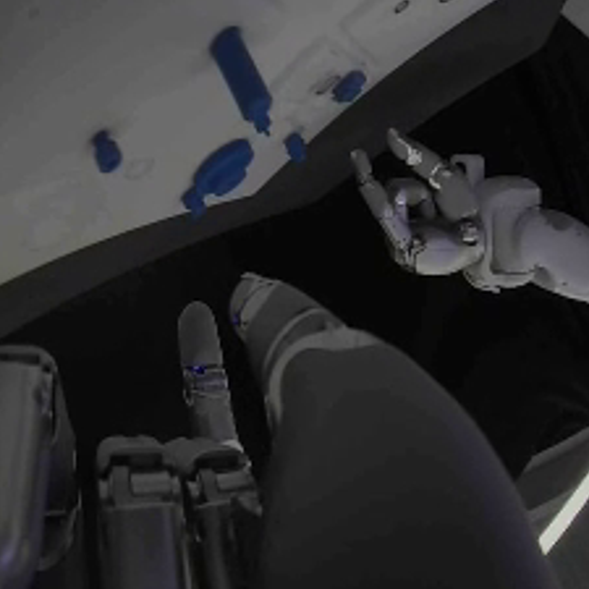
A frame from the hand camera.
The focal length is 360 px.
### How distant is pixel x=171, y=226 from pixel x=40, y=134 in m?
It comes to 0.280 m.

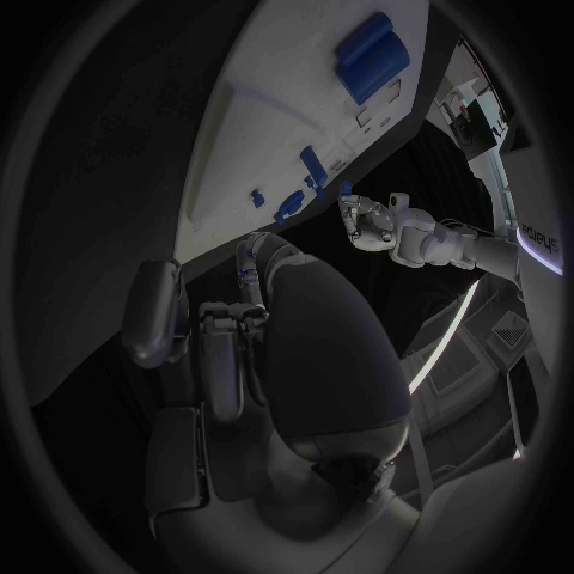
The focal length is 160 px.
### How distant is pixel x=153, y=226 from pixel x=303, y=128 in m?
It comes to 0.162 m.

